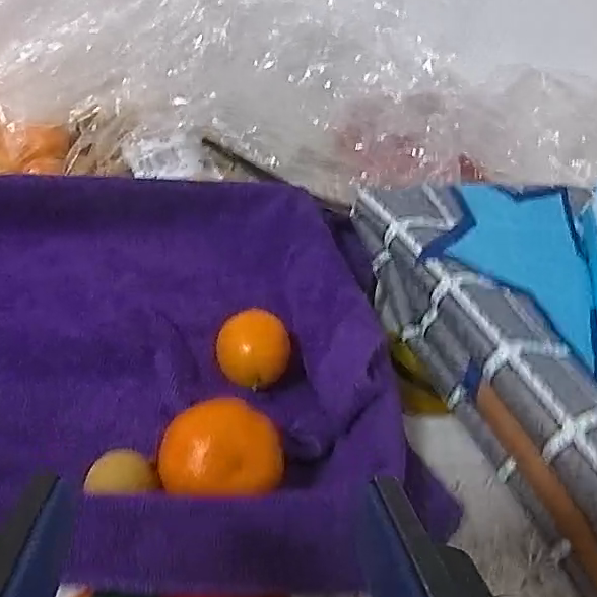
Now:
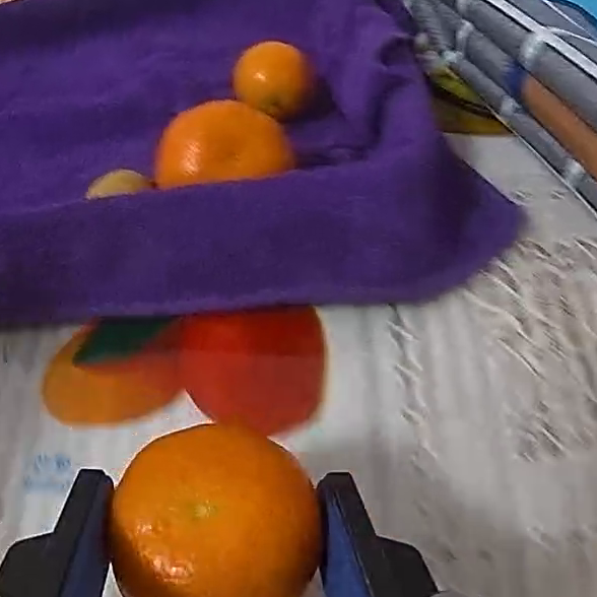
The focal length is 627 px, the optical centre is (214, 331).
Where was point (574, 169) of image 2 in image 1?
[508, 465]
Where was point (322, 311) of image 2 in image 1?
out of view
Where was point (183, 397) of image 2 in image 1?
out of view
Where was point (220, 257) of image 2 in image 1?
[220, 557]
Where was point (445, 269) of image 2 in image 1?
hidden
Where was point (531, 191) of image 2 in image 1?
[468, 481]
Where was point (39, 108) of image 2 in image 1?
[14, 320]
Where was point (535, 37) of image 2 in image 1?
[498, 352]
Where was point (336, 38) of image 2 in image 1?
[312, 306]
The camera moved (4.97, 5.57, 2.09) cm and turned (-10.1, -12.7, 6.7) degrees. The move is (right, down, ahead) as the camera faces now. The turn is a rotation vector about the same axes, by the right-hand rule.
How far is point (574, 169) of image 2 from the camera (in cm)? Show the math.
In image 1: (508, 465)
Lens distortion: too large to triangulate
Estimated depth ≈ 18.7 cm
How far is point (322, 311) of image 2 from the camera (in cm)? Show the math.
In image 1: out of view, so can't triangulate
Estimated depth ≈ 18.2 cm
